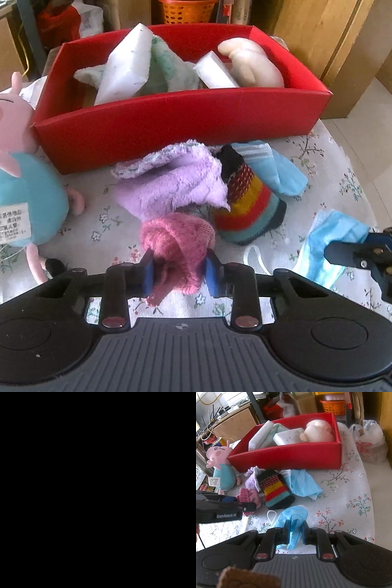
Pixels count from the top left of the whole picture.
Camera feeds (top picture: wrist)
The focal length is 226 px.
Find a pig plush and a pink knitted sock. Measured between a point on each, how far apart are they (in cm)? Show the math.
Pig plush: pixel (10, 168), depth ≈ 12.2 cm
Pink knitted sock: pixel (178, 250), depth ≈ 13.0 cm
Gap across the image ≈ 12.8 cm
Depth gap = 13.0 - 12.2 = 0.8 cm
Distance = √(gap across the image² + depth gap²) = √(12.8² + 0.8²) = 12.8 cm
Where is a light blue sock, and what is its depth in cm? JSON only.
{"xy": [278, 171], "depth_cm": 19.5}
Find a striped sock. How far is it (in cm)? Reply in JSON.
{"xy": [246, 205], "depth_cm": 16.4}
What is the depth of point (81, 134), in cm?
16.1
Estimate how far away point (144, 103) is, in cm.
15.1
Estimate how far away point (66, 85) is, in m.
0.21
